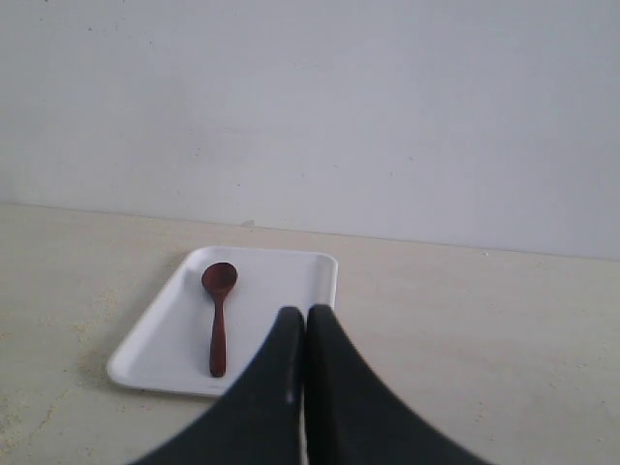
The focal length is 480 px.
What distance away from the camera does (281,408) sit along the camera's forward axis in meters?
0.07

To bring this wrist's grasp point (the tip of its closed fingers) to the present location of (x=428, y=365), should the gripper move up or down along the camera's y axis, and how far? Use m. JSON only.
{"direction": "down", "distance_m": 0.112}

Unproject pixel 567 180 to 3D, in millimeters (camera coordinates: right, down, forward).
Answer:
(330, -41, 613)

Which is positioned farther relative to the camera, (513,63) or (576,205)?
(576,205)

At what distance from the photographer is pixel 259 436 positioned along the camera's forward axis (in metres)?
0.07

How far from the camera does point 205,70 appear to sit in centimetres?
63.4

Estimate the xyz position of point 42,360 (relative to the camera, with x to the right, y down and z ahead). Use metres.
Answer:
(-0.247, 0.138, 0.448)

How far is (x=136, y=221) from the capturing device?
0.74 metres

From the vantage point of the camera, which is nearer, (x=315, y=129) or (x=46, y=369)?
(x=46, y=369)

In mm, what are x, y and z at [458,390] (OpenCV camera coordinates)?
(132, 156, 420)

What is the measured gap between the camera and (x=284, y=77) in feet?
2.03

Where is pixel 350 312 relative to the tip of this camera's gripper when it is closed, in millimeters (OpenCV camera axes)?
(47, 78, 407)

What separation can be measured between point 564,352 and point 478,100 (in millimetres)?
301

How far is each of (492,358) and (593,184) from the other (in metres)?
0.29

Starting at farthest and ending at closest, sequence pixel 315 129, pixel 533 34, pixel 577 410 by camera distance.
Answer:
pixel 315 129, pixel 533 34, pixel 577 410

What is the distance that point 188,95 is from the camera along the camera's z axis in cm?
65.5

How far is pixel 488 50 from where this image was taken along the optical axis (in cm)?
56.0

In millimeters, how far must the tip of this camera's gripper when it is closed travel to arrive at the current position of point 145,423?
322

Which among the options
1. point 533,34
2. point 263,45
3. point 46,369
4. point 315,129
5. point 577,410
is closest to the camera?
point 577,410

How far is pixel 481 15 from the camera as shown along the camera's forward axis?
1.788 feet

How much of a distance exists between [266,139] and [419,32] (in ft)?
0.79

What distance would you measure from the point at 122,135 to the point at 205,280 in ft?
0.94

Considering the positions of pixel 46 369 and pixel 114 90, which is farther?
pixel 114 90

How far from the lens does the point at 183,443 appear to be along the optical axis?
0.206ft

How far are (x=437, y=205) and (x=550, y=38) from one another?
0.789 feet

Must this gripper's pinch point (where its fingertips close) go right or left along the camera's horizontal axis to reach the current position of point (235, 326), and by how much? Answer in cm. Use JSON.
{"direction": "left", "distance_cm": 7.4}

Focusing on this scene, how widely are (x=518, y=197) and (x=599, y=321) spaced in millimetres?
182
